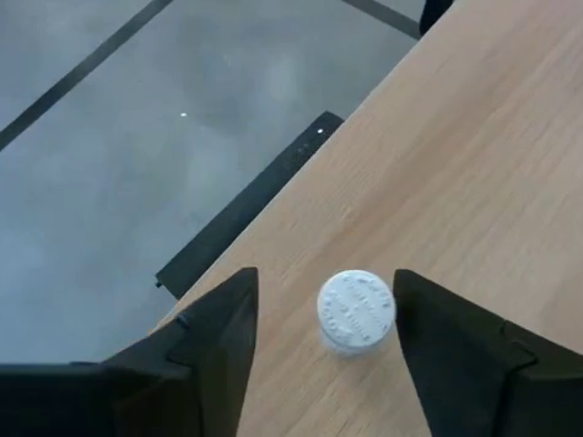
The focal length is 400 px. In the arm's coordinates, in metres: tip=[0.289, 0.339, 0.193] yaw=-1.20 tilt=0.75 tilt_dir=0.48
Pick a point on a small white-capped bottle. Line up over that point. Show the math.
Small white-capped bottle: pixel (355, 309)
Spot straight below the gripper: (333, 288)
Error right in the image: about 0.005 m
Error up in the image: about -0.008 m
Image right, in the arm's axes = (cos(yaw), sin(yaw)) = (cos(-1.20), sin(-1.20)) = (0.362, -0.932)
Image up, in the arm's axes = (-sin(yaw), cos(yaw)) = (0.932, 0.362)
Move = error right * image right + error up * image up = 0.005 * (0.362, -0.932) + (-0.008) * (0.932, 0.362) = (-0.006, -0.008) m
Target = tip + move = (0.289, 0.339) + (-0.006, -0.008) = (0.283, 0.331) m
Length of the move = sqrt((-0.006)^2 + (-0.008)^2) = 0.010 m
Lined up before moving (within 0.02 m)? 0.010 < 0.02, so yes
